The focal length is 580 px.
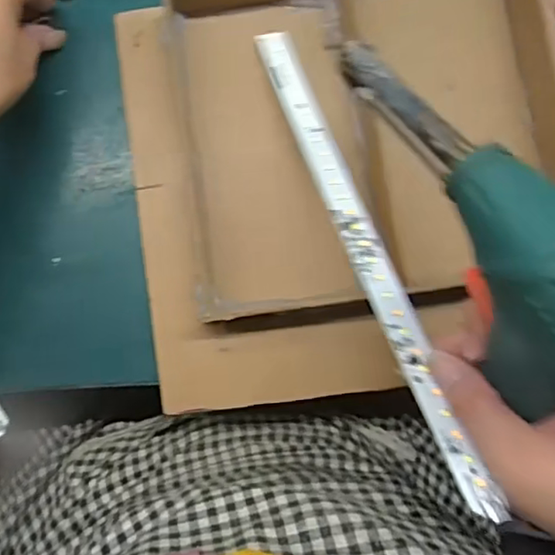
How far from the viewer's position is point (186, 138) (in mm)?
358

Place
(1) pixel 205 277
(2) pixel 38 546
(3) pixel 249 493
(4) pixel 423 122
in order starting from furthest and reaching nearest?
(2) pixel 38 546, (1) pixel 205 277, (3) pixel 249 493, (4) pixel 423 122

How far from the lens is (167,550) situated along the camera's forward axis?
0.899 ft

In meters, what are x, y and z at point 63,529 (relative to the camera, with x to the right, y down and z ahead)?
(-0.144, 0.164, 0.392)

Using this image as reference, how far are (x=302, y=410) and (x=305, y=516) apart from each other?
6.38 inches

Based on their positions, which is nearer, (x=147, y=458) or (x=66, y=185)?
(x=66, y=185)

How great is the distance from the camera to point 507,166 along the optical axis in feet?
0.71

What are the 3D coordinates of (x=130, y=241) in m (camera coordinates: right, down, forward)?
(-0.093, -0.023, 0.355)

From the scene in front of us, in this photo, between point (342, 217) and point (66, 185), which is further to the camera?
point (66, 185)

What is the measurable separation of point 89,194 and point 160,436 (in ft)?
0.59

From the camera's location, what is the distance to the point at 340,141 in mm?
361

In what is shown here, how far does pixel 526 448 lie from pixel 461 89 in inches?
8.55

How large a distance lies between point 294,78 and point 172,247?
128 mm

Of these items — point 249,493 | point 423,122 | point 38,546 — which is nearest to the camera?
point 423,122

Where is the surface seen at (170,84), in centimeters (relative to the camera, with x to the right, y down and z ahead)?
(-7.0, -12.5, 36.0)

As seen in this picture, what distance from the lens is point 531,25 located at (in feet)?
1.18

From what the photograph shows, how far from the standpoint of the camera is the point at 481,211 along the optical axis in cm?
21.7

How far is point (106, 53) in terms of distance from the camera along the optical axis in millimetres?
361

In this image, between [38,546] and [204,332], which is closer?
[204,332]

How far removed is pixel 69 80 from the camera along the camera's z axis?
0.36 meters

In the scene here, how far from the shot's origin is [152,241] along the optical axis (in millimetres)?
355

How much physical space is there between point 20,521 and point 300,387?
24.0 cm

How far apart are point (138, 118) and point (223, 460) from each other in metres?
0.23
